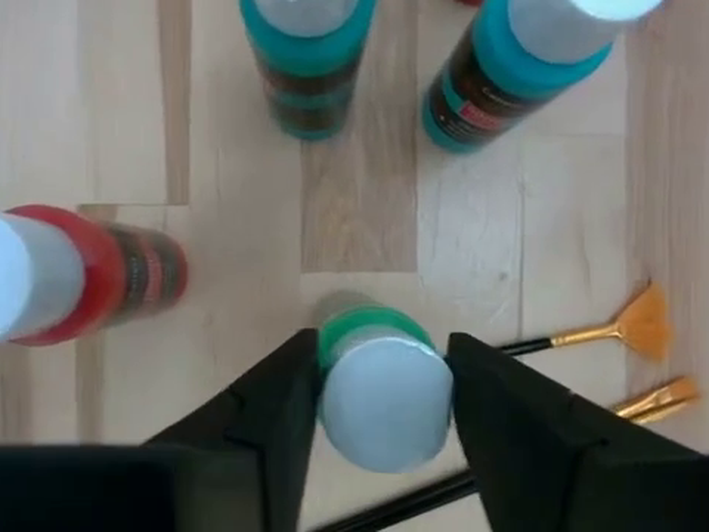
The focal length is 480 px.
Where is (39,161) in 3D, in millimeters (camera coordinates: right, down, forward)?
(-123, -41, 183)

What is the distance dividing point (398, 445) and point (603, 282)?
0.15 meters

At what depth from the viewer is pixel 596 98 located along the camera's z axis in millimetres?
201

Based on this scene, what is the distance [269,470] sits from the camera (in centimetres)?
6.3

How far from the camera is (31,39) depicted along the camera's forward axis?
0.18 meters

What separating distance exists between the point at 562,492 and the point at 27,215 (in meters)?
0.12

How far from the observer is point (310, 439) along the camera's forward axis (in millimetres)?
94

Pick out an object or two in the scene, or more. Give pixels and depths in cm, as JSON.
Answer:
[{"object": "red bottle", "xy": [15, 281], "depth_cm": 8.8}, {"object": "green bottle", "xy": [362, 321], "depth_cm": 11.2}]

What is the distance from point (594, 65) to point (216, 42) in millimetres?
139

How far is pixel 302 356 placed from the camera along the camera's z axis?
89 millimetres

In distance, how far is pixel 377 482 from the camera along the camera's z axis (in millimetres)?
192

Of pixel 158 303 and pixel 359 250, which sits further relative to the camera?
pixel 359 250

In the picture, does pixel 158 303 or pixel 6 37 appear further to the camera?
pixel 6 37

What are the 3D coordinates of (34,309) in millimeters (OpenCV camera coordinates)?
(-64, 9, 93)

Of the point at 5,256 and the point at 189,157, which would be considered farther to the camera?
the point at 189,157

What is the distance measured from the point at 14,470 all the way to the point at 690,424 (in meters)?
0.24

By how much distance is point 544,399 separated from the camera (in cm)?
7.2

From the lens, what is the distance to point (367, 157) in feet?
0.63
